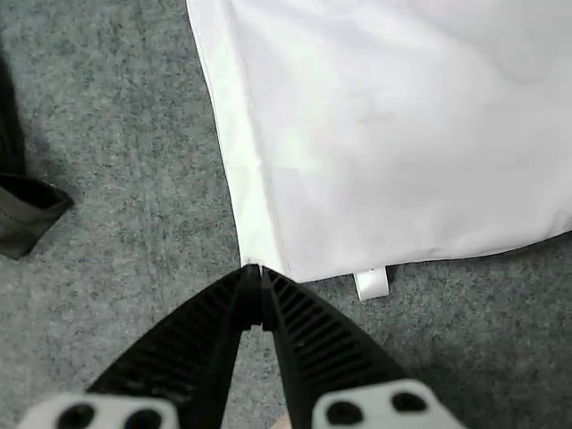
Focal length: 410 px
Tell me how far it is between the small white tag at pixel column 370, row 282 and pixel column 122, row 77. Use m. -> ~0.159 m
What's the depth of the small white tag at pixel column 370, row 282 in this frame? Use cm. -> 18.9 cm.
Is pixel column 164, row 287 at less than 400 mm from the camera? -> yes
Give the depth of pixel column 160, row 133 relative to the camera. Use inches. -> Roughly 8.1 in.
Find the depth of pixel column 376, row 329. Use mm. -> Depth: 193 mm.
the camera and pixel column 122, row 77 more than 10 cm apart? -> yes
